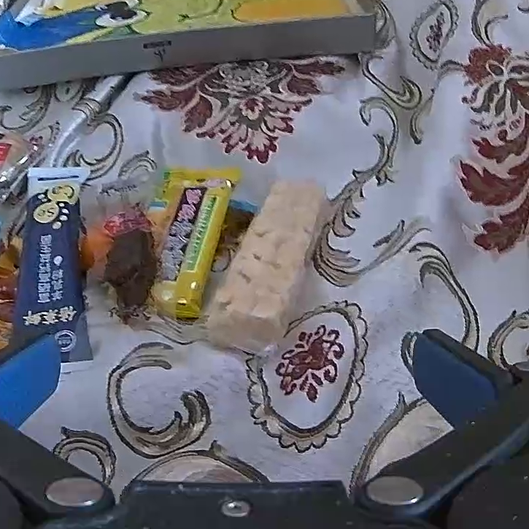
Which way would a fan aimed from the long navy packet located at 52,277 at the crinkly yellow bar located at 195,241 push the air, right or left as seen by the camera?
Answer: right
From the camera's view, is it untrue that the crinkly yellow bar located at 195,241 is not to the right of the long navy packet located at 52,277?
Answer: yes
To push the glossy floral damask cloth located at 486,153 off the farther of the photo's left and right edges, which side of it do I poke, left or right?
Answer: right
